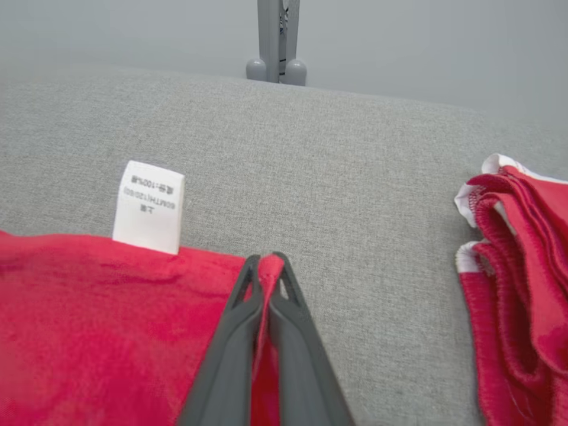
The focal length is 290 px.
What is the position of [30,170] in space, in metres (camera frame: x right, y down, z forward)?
(-0.184, -0.032, 0.198)

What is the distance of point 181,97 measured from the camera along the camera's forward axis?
266mm

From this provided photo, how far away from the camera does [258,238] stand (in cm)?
17.5

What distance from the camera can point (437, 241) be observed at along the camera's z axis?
18.4 centimetres

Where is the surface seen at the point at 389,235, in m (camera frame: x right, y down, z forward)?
(0.064, 0.014, 0.184)

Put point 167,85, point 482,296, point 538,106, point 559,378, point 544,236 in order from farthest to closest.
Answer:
point 538,106 > point 167,85 > point 482,296 > point 544,236 > point 559,378

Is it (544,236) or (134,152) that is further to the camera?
(134,152)

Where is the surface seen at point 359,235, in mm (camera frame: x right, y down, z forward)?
(46, 14, 182)

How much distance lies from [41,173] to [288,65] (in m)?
0.47

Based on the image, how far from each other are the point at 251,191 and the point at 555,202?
166 mm

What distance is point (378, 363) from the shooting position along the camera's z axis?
0.14 m

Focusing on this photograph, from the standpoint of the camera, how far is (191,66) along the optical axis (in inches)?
22.92

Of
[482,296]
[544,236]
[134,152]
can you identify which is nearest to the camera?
[544,236]

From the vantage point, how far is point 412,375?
0.14 metres

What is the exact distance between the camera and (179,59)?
0.58m

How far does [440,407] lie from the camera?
131 millimetres

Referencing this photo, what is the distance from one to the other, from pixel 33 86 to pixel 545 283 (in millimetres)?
413

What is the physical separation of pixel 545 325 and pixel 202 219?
6.72 inches

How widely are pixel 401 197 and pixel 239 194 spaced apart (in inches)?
4.29

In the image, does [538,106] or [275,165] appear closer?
[275,165]

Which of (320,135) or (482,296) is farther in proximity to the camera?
(320,135)

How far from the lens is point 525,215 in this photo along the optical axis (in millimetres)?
151

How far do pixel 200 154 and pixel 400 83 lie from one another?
1.530ft
